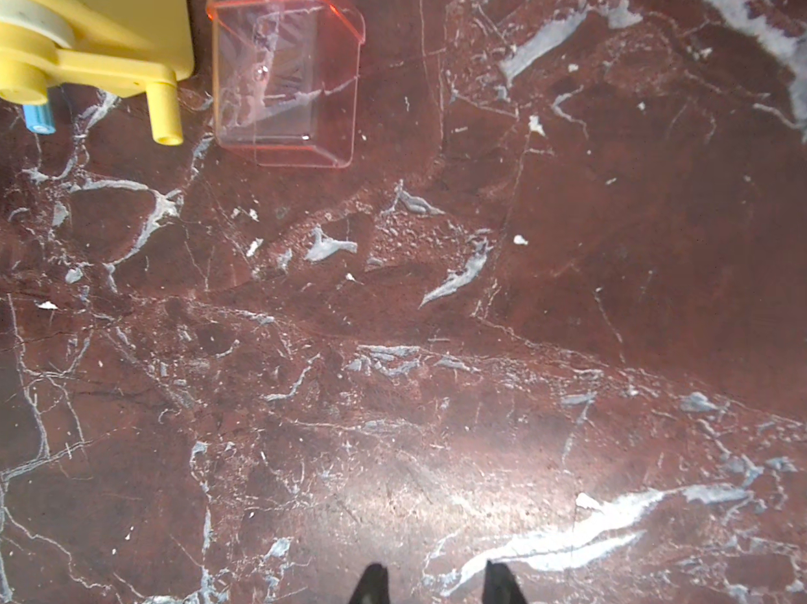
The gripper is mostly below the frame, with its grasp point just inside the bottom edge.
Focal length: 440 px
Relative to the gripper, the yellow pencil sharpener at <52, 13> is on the left.
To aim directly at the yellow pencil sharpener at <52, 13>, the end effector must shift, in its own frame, up.
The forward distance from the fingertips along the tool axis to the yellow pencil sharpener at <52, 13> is 12 centimeters.
